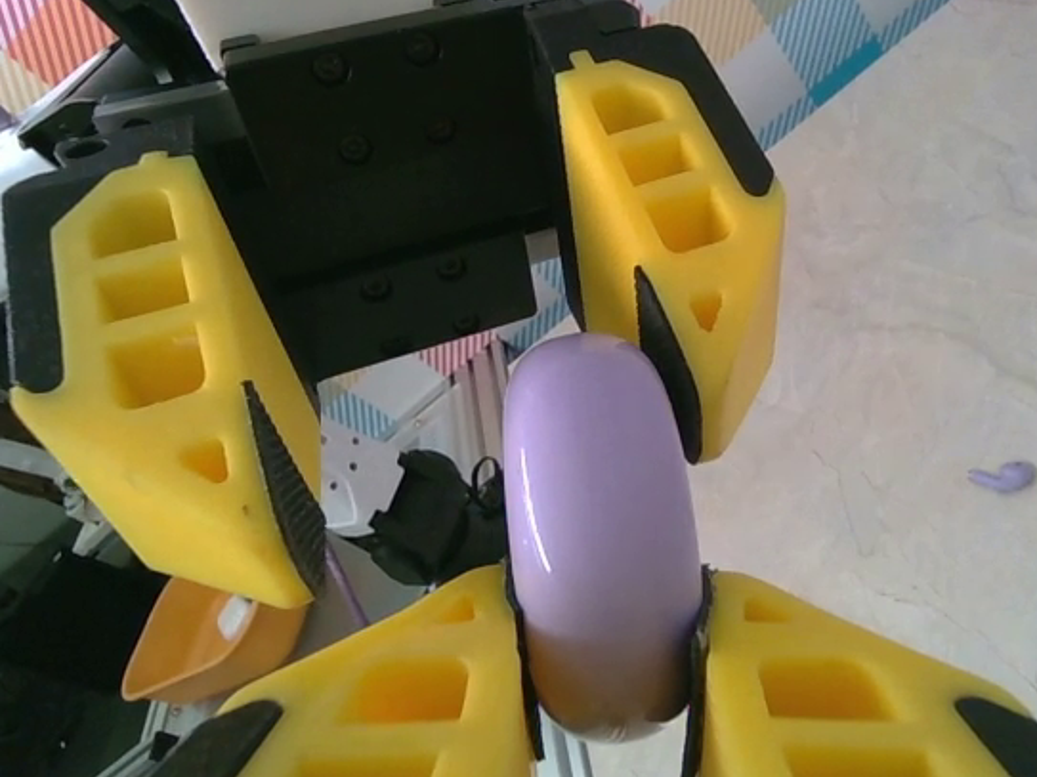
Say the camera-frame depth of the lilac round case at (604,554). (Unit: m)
0.073 metres
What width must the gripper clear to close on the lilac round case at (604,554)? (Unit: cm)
1.9 centimetres
